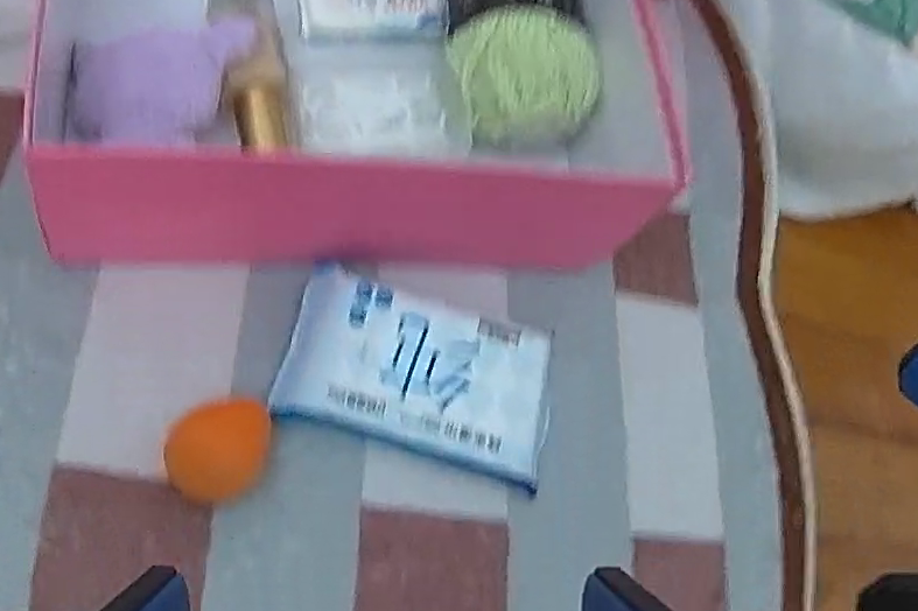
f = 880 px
Q1. Counting pixel columns from the left edge, does the green yarn ball sit in a lower-numbered column than the wet wipes pack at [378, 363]?
A1. no

Q2. Suppose the green yarn ball and the wet wipes pack switched positions. On which side of the wet wipes pack would the green yarn ball then be, right or left?
A2. left

Q3. If objects in the photo were listed from top to bottom, which of the green yarn ball or the wet wipes pack would come later?
A3. the wet wipes pack

